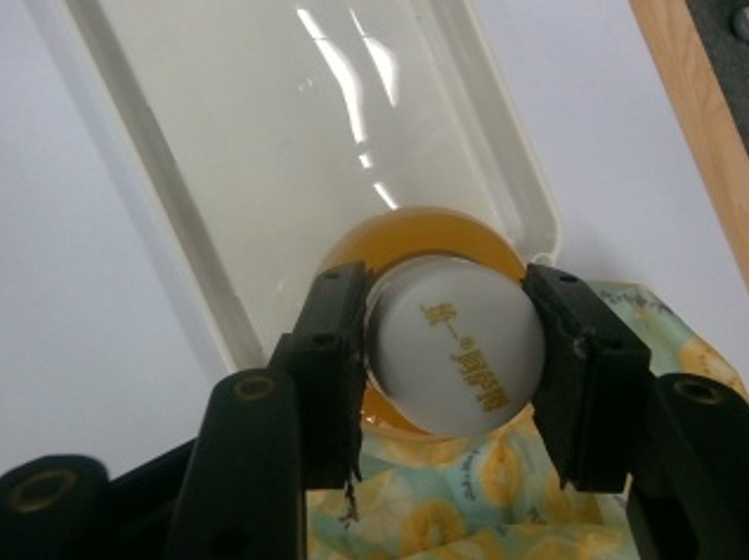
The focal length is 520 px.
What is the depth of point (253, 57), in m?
0.296
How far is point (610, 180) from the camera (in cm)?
36.1
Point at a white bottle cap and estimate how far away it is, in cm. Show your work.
Location: (454, 336)
Opposite edges: (454, 258), (454, 435)
Apparent span = 435 − 258 = 177 px
Real span ≈ 3.0 cm
Depth = focal length × real span ÷ apparent span = 520 × 3.0 ÷ 177 = 8.8 cm
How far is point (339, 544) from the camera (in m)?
0.294
